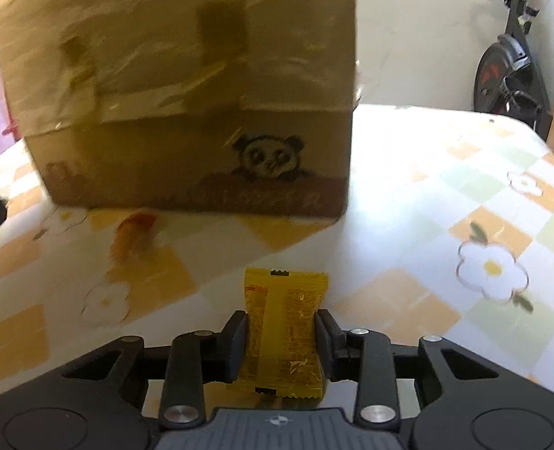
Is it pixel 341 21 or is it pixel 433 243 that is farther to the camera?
pixel 433 243

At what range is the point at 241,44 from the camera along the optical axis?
0.168 m

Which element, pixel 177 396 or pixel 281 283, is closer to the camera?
pixel 177 396

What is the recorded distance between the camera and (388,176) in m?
0.280

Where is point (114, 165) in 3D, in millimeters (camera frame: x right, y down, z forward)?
(-127, -47, 238)

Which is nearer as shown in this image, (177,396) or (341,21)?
(177,396)

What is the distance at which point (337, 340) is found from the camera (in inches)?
3.92

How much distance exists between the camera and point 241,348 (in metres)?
0.113

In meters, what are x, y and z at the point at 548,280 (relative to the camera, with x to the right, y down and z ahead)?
(0.187, 0.037, 0.172)

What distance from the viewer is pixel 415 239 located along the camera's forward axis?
0.218 m

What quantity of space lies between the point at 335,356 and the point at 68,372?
7.5 cm

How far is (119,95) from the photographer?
19.7 cm

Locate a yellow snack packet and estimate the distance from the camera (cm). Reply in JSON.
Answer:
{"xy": [284, 333], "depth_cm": 12.6}

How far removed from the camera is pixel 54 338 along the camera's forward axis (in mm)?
174

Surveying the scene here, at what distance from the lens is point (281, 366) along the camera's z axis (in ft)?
0.394

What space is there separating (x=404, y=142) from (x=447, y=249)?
0.161 metres

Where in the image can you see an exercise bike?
(510, 73)

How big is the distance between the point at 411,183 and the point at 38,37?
0.325m

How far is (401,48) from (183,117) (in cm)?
149.3
